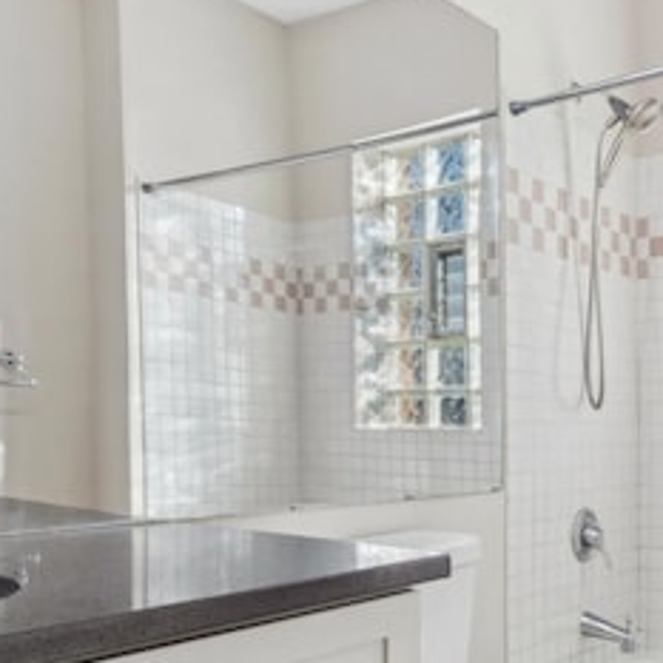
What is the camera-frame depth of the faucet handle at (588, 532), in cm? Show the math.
Edges: (582, 507), (593, 561)
Physical span across the view ≈ 15.1 cm
Apparent span = sqrt((593 - 582)^2 + (561 - 507)^2) = 55 px
Focal length ≈ 970 px
Distance = focal length * physical span / apparent span = 970 * 15.1 / 55 = 266.3 cm
